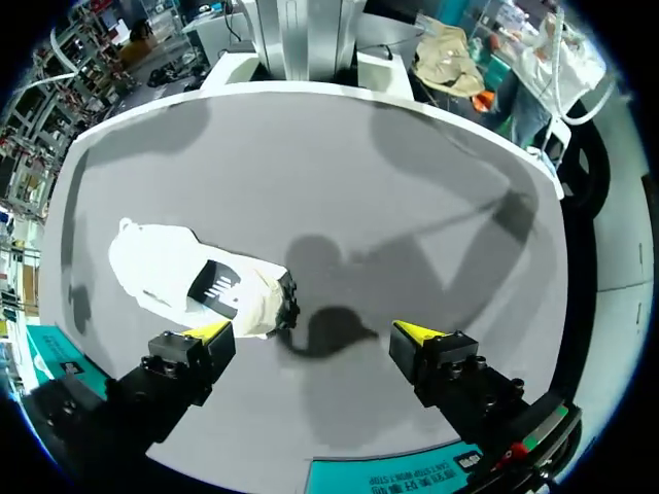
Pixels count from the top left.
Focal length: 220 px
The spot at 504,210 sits 30.3 centimetres from the camera.
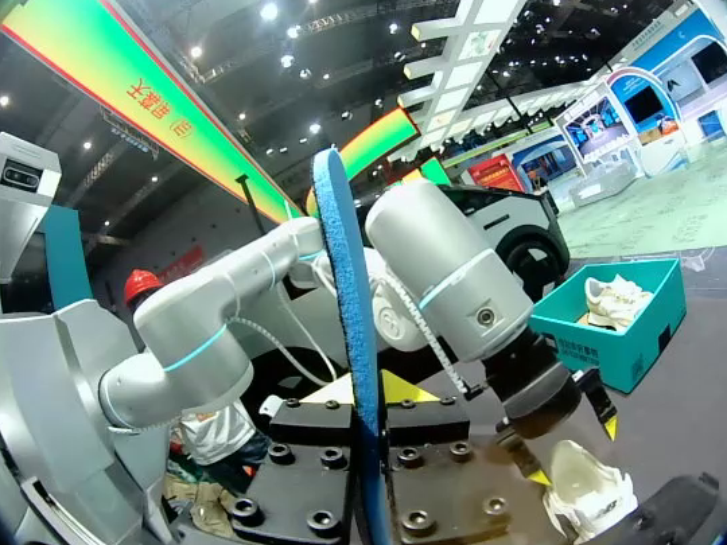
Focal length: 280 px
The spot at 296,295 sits 267.2 centimetres from the camera.
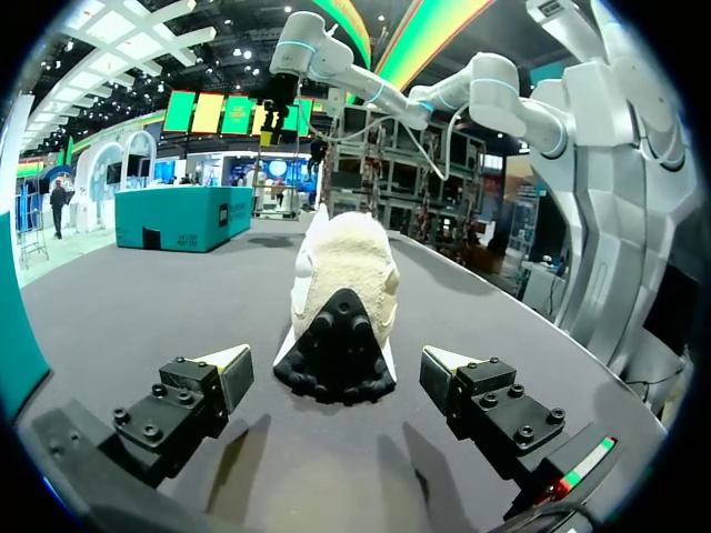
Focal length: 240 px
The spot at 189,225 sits 40.3 centimetres from the camera.
